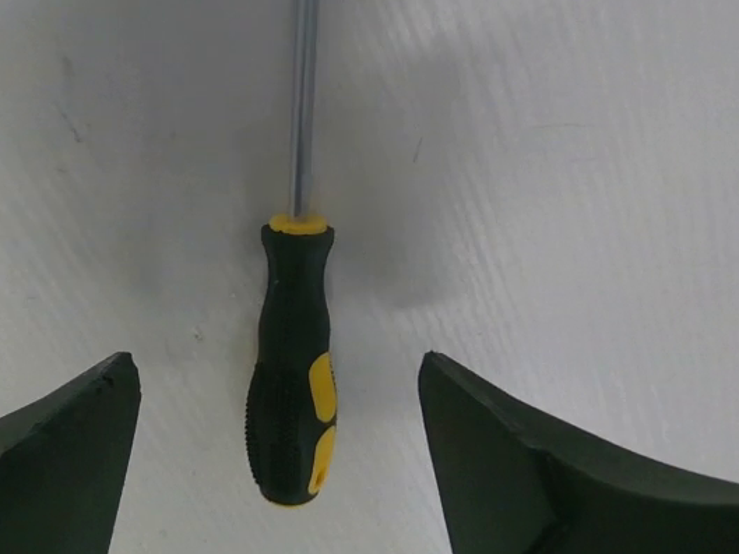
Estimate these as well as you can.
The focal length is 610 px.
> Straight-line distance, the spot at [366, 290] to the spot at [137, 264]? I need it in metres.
0.064
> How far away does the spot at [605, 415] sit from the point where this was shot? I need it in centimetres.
19.4
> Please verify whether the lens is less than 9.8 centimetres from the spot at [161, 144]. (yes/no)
No.
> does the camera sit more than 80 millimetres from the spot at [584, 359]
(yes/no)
Yes.
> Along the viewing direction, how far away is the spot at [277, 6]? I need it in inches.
5.4
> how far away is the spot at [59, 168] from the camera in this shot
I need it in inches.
5.8
